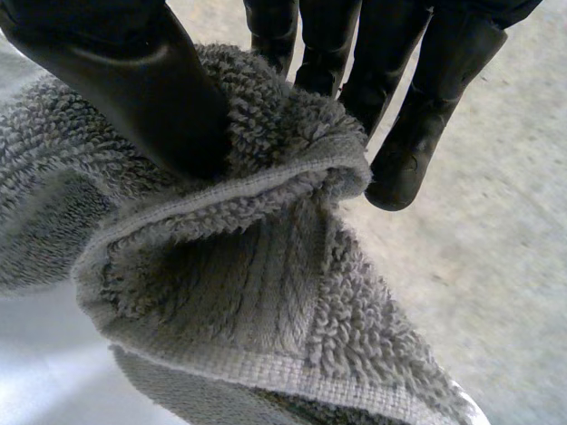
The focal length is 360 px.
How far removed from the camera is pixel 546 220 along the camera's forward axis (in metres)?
0.565

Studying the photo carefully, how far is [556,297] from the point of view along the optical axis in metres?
0.571

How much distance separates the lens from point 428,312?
65.0 centimetres

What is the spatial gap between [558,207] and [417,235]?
8.34 inches

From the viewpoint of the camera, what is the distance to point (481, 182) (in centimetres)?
59.5

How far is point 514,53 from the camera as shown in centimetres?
55.7

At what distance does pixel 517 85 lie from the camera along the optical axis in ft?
1.840

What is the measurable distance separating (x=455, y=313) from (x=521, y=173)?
0.855ft

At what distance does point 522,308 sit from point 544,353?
8.0 cm

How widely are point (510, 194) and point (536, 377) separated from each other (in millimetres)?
308

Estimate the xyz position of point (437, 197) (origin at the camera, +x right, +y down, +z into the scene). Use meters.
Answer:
(0.268, -0.027, 0.623)

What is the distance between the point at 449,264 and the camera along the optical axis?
628mm

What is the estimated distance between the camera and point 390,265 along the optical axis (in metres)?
0.667

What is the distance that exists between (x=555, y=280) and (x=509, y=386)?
0.200m

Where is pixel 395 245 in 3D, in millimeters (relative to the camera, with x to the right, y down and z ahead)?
(206, 60, 660)

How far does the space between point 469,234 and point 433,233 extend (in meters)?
0.057

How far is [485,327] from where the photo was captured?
61.6 cm

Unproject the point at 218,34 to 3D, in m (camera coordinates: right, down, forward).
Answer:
(-0.139, -0.378, 0.751)
